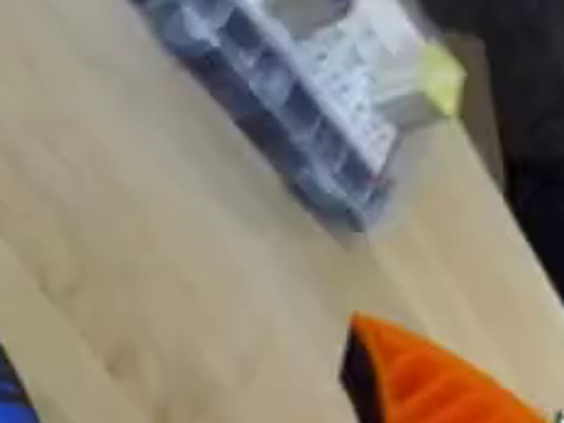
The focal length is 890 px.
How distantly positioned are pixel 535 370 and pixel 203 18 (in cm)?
35.7

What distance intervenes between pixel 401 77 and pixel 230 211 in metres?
0.111

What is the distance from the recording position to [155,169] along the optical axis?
0.414m

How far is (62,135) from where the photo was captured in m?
0.378

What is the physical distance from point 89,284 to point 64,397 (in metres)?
0.050

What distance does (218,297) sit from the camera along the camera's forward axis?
42.9 centimetres

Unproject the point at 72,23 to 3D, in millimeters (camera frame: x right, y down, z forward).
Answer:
(-92, -83, 392)

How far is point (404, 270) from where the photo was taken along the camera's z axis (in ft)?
1.788

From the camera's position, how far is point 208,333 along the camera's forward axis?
421mm

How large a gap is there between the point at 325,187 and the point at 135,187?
0.109 metres

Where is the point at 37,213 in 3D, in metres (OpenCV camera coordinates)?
(-0.101, 0.000, 0.361)

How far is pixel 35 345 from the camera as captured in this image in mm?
348

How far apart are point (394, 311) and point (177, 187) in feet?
0.555

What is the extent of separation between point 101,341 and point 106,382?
0.71 inches

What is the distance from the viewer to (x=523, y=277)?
64.3 centimetres

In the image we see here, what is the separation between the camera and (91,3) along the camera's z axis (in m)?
0.402

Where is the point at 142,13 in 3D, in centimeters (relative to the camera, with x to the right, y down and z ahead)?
(-6.6, -9.3, 42.4)

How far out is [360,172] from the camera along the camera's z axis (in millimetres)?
471
